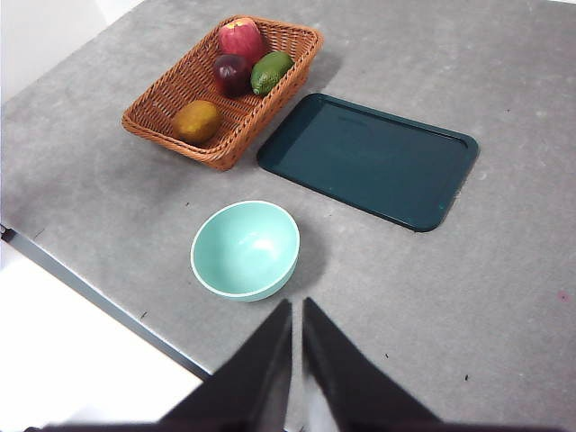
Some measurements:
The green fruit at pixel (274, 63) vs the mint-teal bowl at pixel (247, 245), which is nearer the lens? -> That's the mint-teal bowl.
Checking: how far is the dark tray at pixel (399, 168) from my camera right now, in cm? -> Depth: 53.3 cm.
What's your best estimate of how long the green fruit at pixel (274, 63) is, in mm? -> 75 mm.
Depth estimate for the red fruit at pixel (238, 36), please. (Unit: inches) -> 24.9 in, roughly.
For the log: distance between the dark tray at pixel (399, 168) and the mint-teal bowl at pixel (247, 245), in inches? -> 8.7 in or so.
